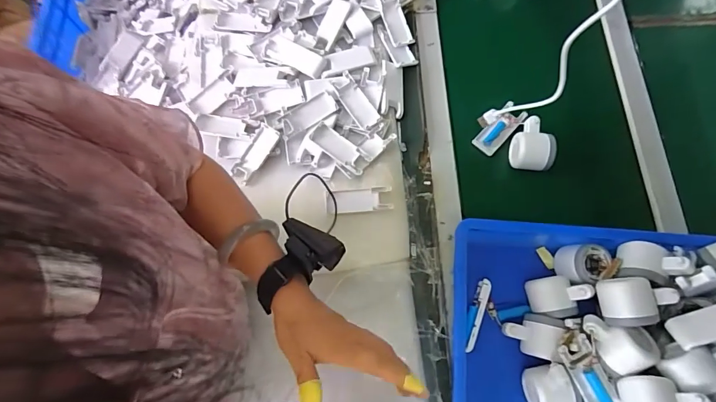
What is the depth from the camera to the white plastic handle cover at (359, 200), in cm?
60.3
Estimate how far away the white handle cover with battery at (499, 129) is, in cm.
64.4
